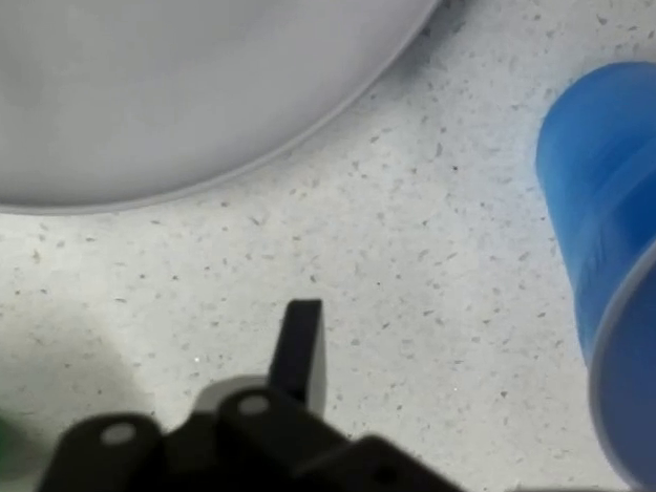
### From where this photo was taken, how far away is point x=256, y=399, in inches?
about 4 inches

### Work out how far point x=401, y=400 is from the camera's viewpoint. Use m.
about 0.29 meters

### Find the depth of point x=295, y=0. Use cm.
about 22 centimeters

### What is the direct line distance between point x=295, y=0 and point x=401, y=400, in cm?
about 15 centimeters

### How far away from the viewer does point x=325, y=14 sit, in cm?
about 22 centimeters

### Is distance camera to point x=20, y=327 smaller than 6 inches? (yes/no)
no

